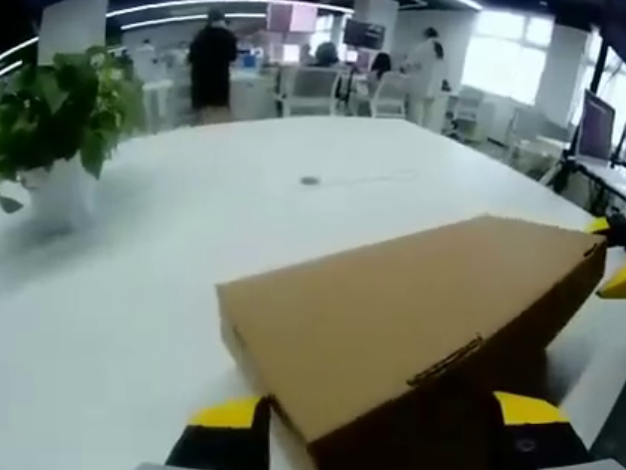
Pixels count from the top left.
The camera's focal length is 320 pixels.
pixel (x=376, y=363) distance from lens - 108 mm
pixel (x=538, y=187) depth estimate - 740 mm
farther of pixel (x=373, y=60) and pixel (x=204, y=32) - Pixel (x=373, y=60)
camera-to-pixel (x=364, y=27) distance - 3190 mm
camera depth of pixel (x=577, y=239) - 199 mm
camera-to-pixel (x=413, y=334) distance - 119 mm
